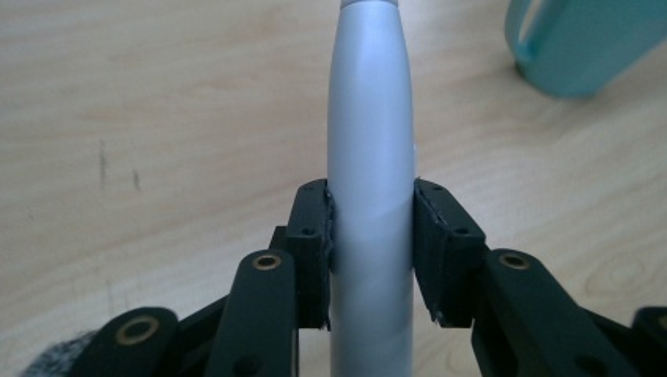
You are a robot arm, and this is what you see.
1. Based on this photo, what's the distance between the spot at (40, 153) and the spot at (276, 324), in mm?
~262 millimetres.
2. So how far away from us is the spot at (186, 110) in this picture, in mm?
~249 millimetres.
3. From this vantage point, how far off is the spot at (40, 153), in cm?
~22.9 centimetres.
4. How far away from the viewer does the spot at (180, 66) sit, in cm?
~26.7 centimetres.
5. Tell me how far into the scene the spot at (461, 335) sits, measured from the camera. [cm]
~18.9 centimetres.
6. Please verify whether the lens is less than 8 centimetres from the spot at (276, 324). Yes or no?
Yes.
